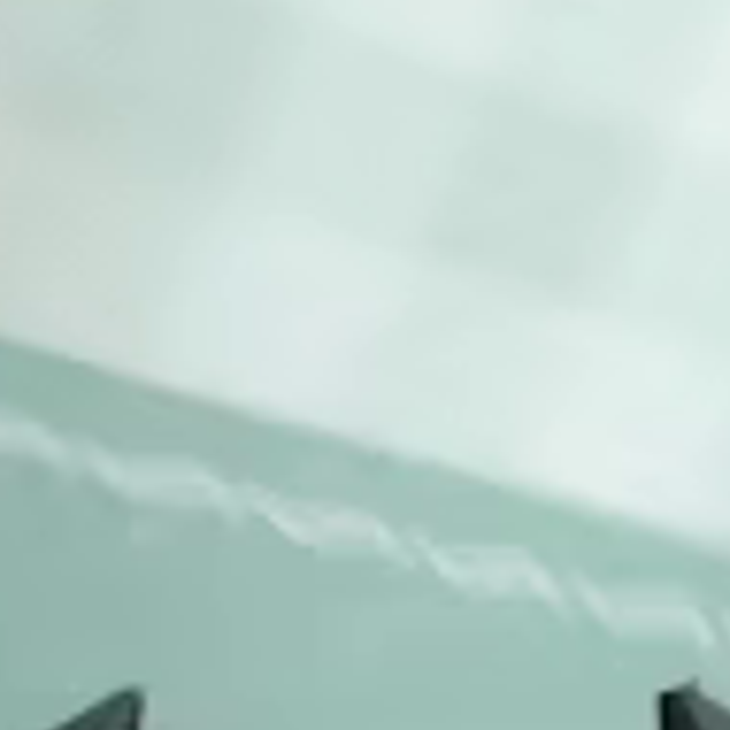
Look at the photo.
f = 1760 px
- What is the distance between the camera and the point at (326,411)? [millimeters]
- Approximately 353 mm
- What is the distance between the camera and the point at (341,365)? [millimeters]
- Approximately 352 mm
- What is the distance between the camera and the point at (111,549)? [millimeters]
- Approximately 352 mm
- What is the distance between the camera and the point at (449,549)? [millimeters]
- Approximately 360 mm
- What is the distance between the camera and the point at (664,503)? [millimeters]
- Approximately 363 mm
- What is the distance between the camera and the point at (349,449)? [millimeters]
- Approximately 355 mm
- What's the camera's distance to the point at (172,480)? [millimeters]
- Approximately 352 mm
